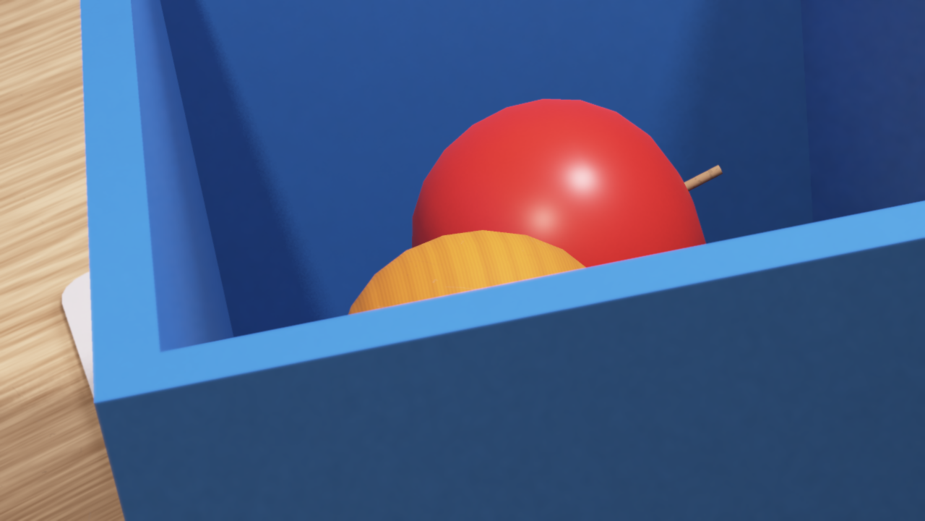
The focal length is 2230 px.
1. Compare the depth of point [647, 122] and point [694, 498]. Which is farther?
point [647, 122]
2. Out of point [424, 346] and point [337, 286], which is closer in?
point [424, 346]
3. Out of point [384, 2] and point [51, 395], which is closer in?
point [384, 2]
4. What's the as-the-crow-flies distance from point [51, 395] to point [694, 498]? Measure in inches. Leave out the unit.
16.7
